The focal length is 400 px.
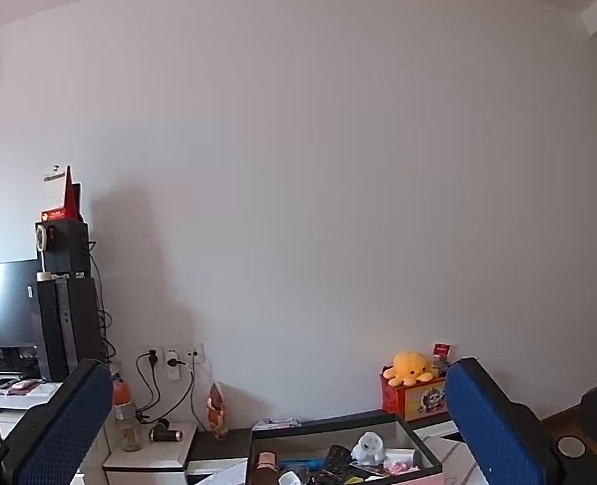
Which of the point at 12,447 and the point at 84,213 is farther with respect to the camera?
the point at 84,213

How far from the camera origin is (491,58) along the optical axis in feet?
6.184

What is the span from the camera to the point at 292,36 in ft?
5.751

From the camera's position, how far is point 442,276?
5.645 ft

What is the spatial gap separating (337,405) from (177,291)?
0.827 m

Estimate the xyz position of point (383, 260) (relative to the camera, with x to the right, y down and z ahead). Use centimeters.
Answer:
(36.4, 7.6, 169.4)

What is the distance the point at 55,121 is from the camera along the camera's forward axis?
5.195 feet

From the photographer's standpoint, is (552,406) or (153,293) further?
(552,406)

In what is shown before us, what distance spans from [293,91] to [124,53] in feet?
2.772

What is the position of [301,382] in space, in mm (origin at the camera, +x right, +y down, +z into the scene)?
(16, 584, 1604)

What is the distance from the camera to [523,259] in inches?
70.23

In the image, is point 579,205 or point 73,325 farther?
point 579,205

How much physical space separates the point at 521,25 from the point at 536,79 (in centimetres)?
39.1

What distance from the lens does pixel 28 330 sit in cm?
133.0

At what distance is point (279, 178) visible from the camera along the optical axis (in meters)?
1.674

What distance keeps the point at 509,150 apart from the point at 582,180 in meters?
0.574

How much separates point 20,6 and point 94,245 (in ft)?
4.707

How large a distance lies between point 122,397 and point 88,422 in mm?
1369

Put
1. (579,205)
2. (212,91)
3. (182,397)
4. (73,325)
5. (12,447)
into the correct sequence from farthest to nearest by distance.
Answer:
1. (579,205)
2. (212,91)
3. (182,397)
4. (73,325)
5. (12,447)

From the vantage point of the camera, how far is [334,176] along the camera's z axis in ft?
5.594

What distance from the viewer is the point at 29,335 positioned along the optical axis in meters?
1.327

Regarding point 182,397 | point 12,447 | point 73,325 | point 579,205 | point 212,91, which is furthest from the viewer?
point 579,205

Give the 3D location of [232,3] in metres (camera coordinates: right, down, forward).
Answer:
(-0.315, -1.196, 1.737)
